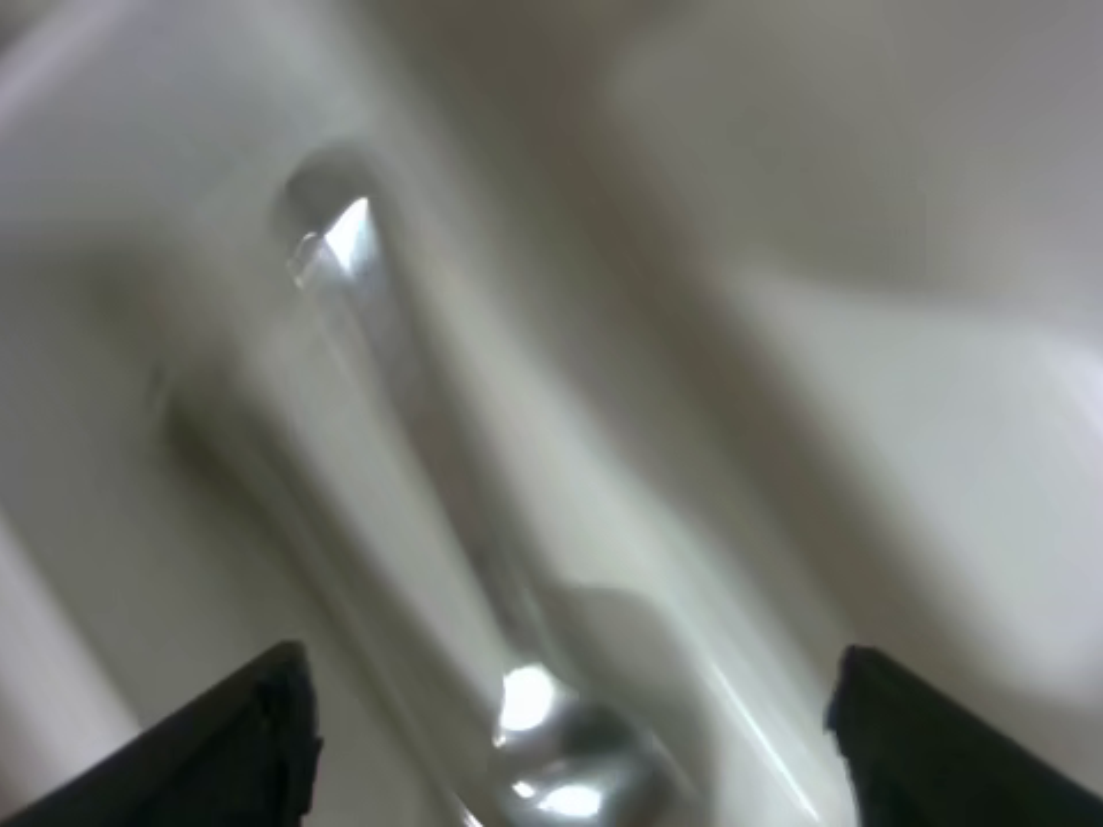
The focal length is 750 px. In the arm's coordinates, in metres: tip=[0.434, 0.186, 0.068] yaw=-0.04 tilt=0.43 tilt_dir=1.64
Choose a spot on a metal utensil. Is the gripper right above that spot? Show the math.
Metal utensil: at (587, 770)
Spot straight below the gripper: (589, 565)
Offset right in the picture ≈ 0.000 m
Offset up in the picture ≈ -0.047 m
Picture right, in the arm's axes = (cos(yaw), sin(yaw)) = (cos(-0.04), sin(-0.04)) = (0.999, -0.040)
Picture up, in the arm's axes = (-sin(yaw), cos(yaw)) = (0.040, 0.999)
Move = offset right · picture right + offset up · picture up = 0.000 · (0.999, -0.040) + (-0.047) · (0.040, 0.999) = (-0.002, -0.047) m
Goal = tip + move = (0.434, 0.186) + (-0.002, -0.047) = (0.432, 0.139) m
Distance to move = √((-0.002)² + (-0.047)²) = 0.047 m
Lined up (within 0.02 m)? 0.047 ≥ 0.02, so no
